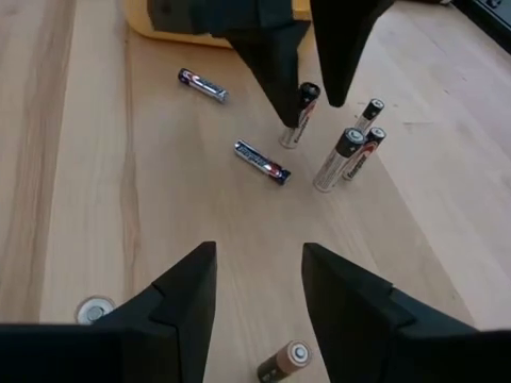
- Which wording, farther from or closer to, turns 'the stray battery at pixel (192,80) is ___ the lens than the black-and-copper cylindrical battery at pixel (292,357)' into an incorrect statement?
= closer to
- Seen from the camera, which direction should I sweep my arm to get from the stray battery at pixel (192,80) over to the black-and-copper cylindrical battery at pixel (292,357): left or right?
= right
- If the black-and-copper cylindrical battery at pixel (292,357) is handed over to where the stray battery at pixel (192,80) sits, which way does it travel in the image, left or right?
= left
